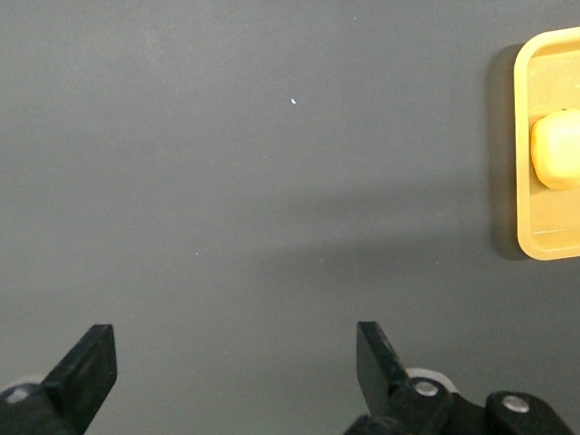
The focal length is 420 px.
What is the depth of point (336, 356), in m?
0.560
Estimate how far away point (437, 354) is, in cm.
55.7
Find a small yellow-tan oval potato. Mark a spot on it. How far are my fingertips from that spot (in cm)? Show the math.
Where the fingertips would meet: at (237, 350), depth ≈ 16.4 cm
Small yellow-tan oval potato: at (563, 137), depth ≈ 44.5 cm
Forward = object depth − fingertip depth = 44.5 − 16.4 = 28.1 cm
Right of the fingertips ≈ 33.5 cm
Down from the fingertips ≈ -12.2 cm
Distance = √(forward² + right² + down²) = √(28.1² + 33.5² + (-12.2)²) = 45.4 cm
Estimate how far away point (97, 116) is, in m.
0.499
